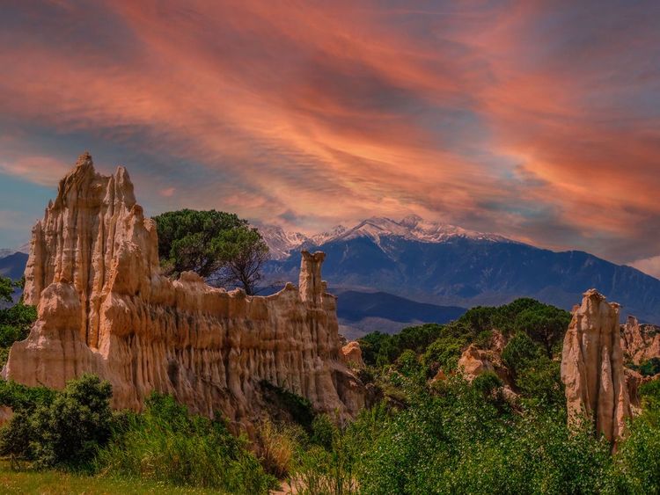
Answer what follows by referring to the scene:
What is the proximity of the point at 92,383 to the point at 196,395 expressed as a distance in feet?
55.3

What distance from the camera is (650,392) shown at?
244ft

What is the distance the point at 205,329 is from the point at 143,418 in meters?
18.3

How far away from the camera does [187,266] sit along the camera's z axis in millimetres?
79625

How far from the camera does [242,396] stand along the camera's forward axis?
56.1 meters

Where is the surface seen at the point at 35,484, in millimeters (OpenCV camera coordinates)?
(-10975, 8826, 28250)

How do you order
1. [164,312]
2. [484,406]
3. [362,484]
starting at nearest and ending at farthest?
[362,484], [484,406], [164,312]

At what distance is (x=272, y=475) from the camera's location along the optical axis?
41.7 metres

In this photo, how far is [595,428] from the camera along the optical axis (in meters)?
46.8

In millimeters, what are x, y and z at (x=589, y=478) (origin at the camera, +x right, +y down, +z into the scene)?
(9203, 8219, 26906)

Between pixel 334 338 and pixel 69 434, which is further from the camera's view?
pixel 334 338

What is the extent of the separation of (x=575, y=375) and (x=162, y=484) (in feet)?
93.8

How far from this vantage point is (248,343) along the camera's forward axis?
59281 mm

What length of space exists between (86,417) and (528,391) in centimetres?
5519

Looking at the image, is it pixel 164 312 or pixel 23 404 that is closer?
pixel 23 404

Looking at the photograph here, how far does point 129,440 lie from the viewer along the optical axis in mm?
32531

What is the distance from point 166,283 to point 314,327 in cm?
2256

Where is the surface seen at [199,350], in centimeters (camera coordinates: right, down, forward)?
(-915, 721, 5306)

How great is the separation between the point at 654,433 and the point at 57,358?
86.7 ft

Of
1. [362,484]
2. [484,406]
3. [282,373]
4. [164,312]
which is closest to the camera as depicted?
[362,484]

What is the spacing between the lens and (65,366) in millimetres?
36625

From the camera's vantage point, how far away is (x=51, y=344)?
1425 inches

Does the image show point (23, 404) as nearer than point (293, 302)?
Yes
